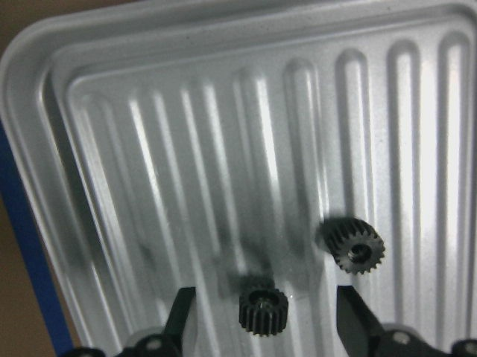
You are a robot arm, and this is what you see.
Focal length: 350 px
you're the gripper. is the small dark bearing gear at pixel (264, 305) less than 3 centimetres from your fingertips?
yes
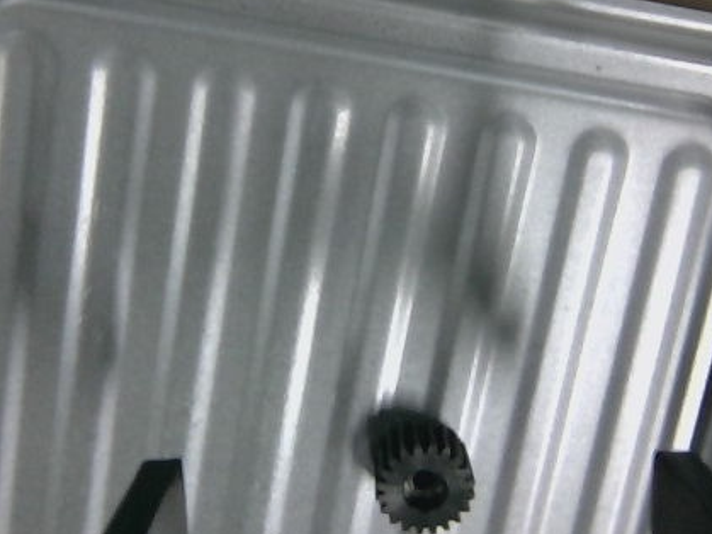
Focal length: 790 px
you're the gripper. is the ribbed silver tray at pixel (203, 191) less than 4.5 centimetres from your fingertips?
no
